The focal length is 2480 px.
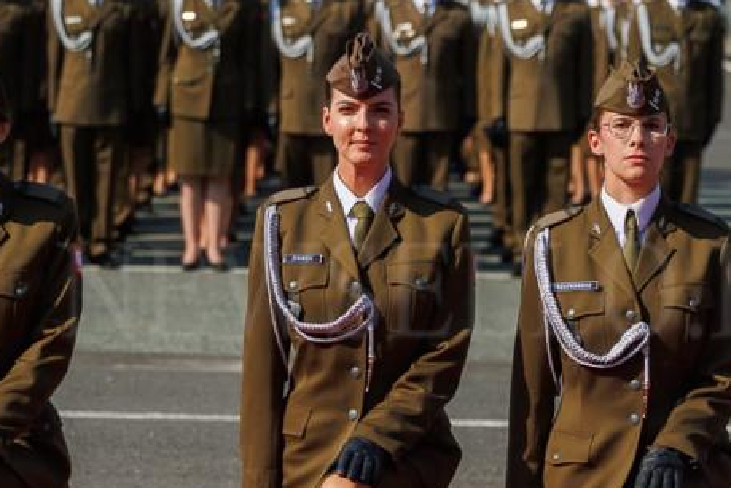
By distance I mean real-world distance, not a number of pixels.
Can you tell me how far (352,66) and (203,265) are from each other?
368 inches

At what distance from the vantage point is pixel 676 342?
6.85 metres

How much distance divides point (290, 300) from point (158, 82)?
30.8 ft

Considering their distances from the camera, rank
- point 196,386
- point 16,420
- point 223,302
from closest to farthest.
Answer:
1. point 16,420
2. point 196,386
3. point 223,302

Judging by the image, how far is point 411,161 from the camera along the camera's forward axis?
16092mm

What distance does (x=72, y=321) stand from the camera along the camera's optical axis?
6899 millimetres

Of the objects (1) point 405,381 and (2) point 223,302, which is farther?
(2) point 223,302

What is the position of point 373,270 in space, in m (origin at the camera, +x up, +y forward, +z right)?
(-0.07, 6.98, 0.02)

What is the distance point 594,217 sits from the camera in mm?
7017

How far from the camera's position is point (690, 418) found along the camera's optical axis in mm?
6805

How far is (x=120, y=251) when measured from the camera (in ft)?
54.6

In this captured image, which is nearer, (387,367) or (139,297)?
(387,367)

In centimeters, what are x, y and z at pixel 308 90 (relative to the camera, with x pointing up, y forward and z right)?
(98, 1587, -36)

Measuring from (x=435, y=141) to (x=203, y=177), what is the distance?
1554mm

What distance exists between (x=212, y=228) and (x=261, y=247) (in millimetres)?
8958

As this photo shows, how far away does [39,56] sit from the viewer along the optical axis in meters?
16.3

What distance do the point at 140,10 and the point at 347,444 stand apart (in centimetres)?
986

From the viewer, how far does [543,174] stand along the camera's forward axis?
1669 cm

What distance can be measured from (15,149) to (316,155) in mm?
2250

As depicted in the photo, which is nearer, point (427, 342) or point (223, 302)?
point (427, 342)

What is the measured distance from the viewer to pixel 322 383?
6.97 metres

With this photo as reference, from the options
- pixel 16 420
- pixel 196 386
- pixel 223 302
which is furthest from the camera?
pixel 223 302

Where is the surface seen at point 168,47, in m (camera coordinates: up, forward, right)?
(1.27, 16.08, -1.27)
